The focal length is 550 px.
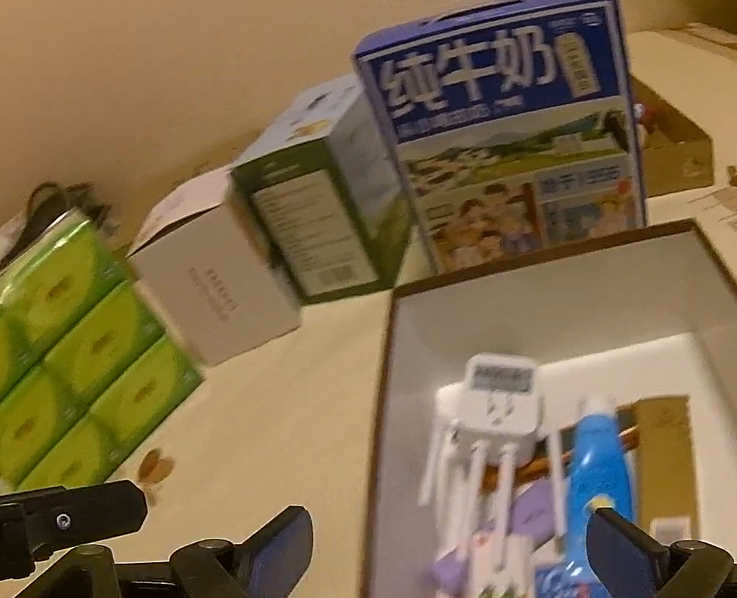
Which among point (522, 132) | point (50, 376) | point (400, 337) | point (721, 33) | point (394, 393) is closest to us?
point (394, 393)

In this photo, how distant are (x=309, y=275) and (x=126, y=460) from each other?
1.033 ft

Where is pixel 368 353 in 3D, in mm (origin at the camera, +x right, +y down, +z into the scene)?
(0, 57, 586)

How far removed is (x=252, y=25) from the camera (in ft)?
3.691

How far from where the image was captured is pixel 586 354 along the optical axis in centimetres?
45.9

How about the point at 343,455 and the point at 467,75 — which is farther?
the point at 343,455

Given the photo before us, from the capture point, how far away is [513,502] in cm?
36.5

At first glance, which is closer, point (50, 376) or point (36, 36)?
point (50, 376)

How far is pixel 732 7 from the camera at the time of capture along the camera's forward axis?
110.1 cm

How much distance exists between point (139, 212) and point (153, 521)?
0.863 metres

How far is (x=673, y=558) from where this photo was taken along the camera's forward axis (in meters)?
0.080

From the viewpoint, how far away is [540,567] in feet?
0.984

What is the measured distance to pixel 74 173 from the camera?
1.231 meters

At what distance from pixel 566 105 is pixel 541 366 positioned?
0.771 ft

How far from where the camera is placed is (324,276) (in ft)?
2.197

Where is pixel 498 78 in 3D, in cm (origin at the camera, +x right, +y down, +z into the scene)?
(10.4, -19.2, 44.5)

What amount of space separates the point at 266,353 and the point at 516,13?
0.457 meters

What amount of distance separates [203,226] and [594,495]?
0.464 meters

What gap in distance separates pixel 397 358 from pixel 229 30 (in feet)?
3.371

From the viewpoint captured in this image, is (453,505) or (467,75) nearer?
(453,505)

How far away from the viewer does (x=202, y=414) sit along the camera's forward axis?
619 mm

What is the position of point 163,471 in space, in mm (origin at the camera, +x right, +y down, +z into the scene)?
(-232, 181, 570)

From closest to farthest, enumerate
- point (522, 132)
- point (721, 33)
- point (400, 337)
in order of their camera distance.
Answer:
point (400, 337)
point (522, 132)
point (721, 33)
